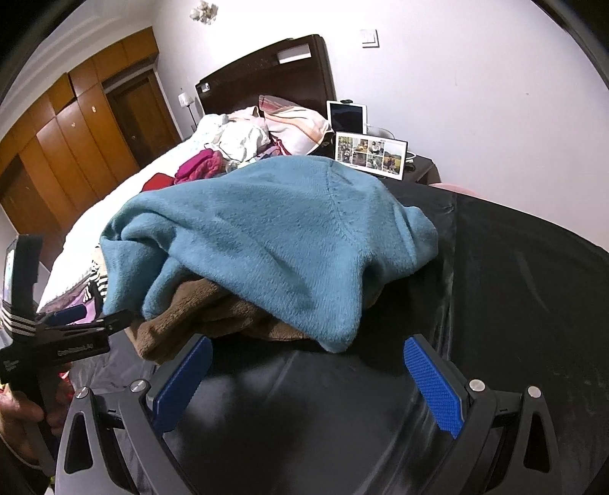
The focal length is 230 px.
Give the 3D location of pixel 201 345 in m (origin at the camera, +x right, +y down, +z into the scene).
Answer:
(-0.049, 0.038, 0.096)

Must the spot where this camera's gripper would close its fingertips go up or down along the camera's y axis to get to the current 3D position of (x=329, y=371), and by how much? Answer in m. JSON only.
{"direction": "down", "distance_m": 0.068}

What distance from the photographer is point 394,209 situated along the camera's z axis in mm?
206

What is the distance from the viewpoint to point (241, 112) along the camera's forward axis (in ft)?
3.85

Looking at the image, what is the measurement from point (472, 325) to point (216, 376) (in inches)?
11.22

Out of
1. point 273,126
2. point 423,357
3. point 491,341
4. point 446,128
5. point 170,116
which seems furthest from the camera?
point 170,116

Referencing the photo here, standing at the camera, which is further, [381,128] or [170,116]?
[170,116]

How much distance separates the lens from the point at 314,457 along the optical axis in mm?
154

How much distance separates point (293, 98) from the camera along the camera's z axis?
0.95 meters

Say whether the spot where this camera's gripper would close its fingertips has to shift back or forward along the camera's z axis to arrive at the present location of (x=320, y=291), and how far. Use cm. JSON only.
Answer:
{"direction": "forward", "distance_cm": 4.1}

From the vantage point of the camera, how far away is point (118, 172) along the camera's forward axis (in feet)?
6.21

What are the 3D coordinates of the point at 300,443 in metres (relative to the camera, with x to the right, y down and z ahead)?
(-0.005, 0.163, 0.166)

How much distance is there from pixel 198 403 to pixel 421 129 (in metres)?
0.97

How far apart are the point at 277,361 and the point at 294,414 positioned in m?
0.06

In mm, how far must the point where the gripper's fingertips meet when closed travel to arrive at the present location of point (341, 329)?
35

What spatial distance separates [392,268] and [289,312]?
0.289ft

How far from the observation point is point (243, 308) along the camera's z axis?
0.620ft

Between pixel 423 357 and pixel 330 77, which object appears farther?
pixel 330 77

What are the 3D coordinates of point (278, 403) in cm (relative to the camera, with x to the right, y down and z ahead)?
(-2.8, 13.5, 19.7)

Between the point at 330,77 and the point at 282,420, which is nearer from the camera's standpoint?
the point at 282,420

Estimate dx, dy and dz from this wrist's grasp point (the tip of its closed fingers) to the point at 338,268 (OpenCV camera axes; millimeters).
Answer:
(22, -33, 44)

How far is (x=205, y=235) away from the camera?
17.6 centimetres

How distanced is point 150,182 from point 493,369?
1401 mm

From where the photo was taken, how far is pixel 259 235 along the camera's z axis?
0.18 meters

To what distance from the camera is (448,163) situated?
2.278 feet

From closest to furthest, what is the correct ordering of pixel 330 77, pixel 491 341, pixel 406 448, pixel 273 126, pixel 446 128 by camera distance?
pixel 406 448 → pixel 491 341 → pixel 446 128 → pixel 330 77 → pixel 273 126

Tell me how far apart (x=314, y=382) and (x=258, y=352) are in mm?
70
